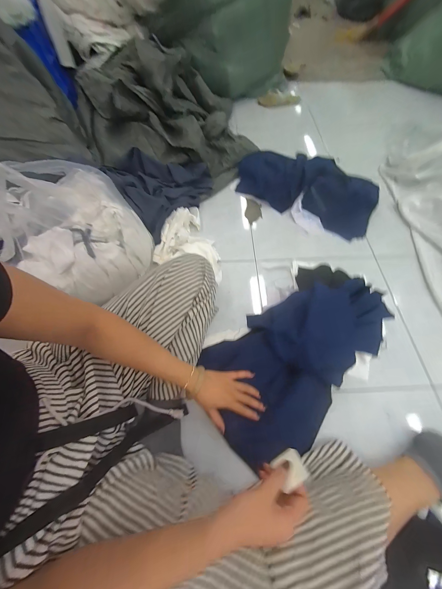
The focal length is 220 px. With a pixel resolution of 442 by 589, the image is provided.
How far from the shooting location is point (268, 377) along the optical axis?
0.490m

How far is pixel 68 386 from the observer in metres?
0.360

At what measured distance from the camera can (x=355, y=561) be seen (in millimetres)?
308

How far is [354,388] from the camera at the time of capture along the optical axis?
0.536 metres

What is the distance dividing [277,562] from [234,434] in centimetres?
18.9

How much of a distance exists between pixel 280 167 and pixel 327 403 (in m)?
0.801

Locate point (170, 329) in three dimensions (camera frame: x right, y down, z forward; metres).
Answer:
(-0.108, 0.075, 0.461)

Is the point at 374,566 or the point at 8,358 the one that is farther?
the point at 374,566

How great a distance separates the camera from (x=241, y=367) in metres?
0.497

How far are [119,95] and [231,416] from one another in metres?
1.001

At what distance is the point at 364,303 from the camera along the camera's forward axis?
55.5 centimetres

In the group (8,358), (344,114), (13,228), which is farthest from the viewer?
(344,114)

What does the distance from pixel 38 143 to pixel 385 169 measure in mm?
1200

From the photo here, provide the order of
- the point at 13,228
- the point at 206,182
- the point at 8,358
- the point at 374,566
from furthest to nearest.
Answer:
1. the point at 206,182
2. the point at 13,228
3. the point at 374,566
4. the point at 8,358

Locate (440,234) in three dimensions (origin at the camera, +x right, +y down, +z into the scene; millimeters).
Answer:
(729, -201, 716)

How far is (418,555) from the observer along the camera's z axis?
0.411m

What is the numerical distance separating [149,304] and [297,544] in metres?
0.457

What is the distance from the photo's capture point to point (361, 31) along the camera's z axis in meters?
1.511

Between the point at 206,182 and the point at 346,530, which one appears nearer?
the point at 346,530

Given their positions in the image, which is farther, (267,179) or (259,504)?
(267,179)

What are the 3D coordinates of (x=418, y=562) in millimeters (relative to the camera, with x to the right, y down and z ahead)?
(371, 504, 404)

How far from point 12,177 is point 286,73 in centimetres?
170.3

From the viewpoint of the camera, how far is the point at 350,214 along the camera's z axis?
74.0 centimetres
